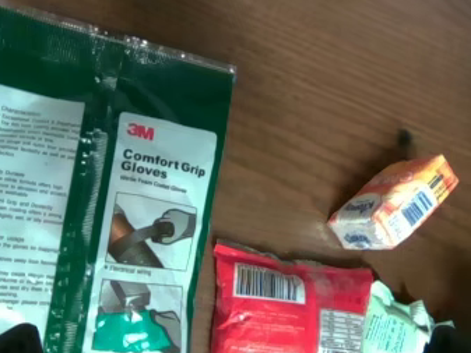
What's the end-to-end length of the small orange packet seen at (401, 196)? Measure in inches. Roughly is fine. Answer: It comes to about 3 inches.
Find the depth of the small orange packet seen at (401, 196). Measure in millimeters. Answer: About 280 millimeters.
